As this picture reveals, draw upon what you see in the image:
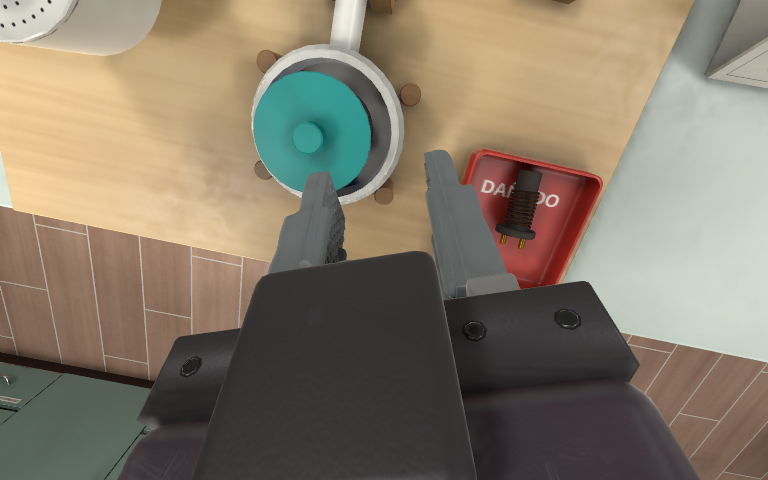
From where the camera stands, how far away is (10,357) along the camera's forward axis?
5.088 ft

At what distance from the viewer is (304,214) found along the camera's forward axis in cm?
12.6

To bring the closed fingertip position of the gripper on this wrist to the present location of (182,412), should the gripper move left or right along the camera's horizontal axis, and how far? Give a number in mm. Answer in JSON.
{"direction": "left", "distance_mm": 38}

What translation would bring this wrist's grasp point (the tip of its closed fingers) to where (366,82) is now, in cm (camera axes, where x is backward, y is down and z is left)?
(-9.8, -9.3, 1.2)

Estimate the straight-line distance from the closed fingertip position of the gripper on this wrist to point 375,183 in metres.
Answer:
0.098

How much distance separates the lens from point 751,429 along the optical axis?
1.566m

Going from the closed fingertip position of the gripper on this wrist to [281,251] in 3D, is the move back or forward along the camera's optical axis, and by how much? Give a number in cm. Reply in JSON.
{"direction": "back", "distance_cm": 4.3}

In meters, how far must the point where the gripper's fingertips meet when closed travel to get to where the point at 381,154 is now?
0.125

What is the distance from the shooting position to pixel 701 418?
155.3 centimetres

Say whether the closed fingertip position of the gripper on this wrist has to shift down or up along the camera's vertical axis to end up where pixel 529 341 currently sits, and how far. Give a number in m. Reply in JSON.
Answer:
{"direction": "down", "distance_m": 0.043}

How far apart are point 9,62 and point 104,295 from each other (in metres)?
1.472

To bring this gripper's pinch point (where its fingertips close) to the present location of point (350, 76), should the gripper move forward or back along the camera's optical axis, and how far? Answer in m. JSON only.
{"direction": "forward", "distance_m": 0.097}

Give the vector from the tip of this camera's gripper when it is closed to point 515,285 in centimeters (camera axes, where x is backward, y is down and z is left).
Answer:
(7.3, 3.5, -3.3)

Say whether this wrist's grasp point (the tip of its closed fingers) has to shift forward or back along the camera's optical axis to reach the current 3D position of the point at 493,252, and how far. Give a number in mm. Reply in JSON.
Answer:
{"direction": "back", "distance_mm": 62}

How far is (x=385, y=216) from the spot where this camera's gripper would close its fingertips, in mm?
168

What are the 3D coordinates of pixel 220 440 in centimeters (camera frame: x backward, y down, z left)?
(-4.0, 2.3, 1.9)

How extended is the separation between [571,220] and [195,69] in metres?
0.350

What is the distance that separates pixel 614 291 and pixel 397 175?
0.873ft

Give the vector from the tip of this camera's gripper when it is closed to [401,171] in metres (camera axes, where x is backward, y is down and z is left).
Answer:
(-0.152, -0.038, -0.017)

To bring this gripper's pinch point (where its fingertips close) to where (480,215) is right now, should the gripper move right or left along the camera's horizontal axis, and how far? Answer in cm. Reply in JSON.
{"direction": "right", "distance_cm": 3.1}
